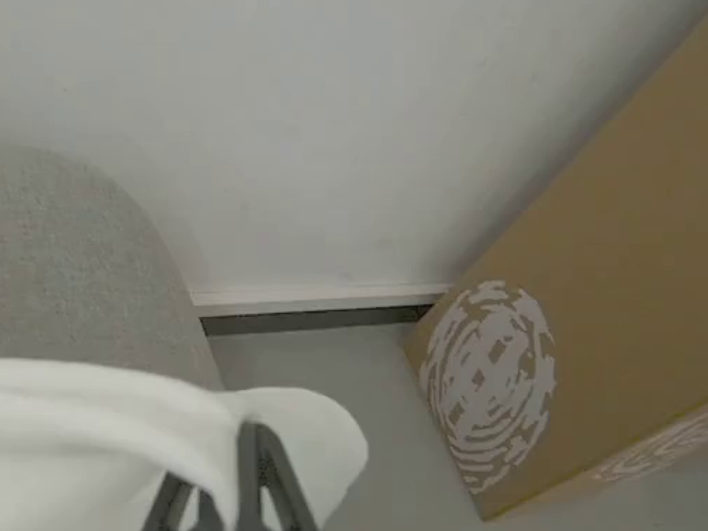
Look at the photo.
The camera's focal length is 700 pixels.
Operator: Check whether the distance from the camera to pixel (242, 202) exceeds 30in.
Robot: no
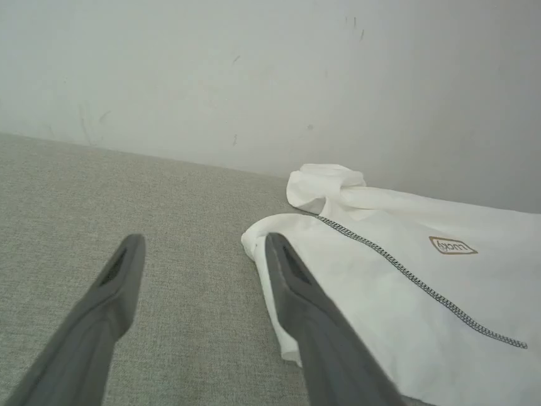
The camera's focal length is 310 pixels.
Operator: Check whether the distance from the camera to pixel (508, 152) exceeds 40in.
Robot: no
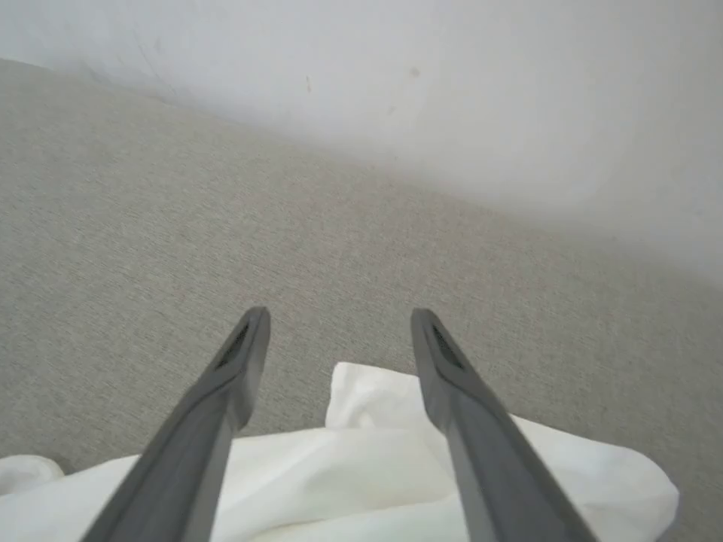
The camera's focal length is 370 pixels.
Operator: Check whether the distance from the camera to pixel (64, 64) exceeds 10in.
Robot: yes
